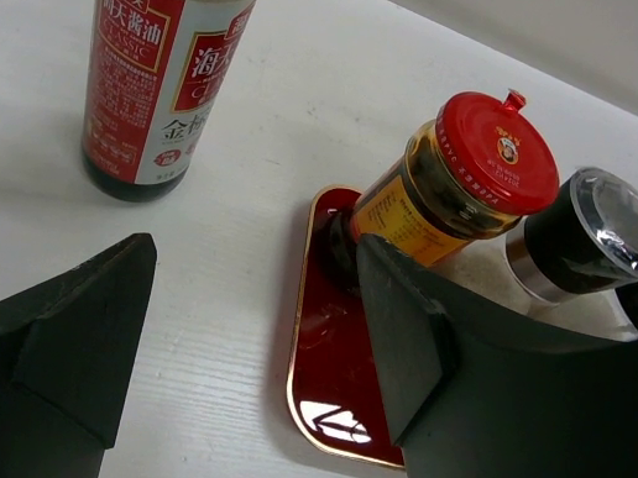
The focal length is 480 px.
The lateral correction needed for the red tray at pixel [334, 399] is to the right.
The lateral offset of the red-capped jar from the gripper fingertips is 95 millimeters right.
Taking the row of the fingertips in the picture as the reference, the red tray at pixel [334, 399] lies below it.
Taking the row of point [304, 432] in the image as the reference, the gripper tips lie above it.
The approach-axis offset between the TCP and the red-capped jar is 56 millimeters.
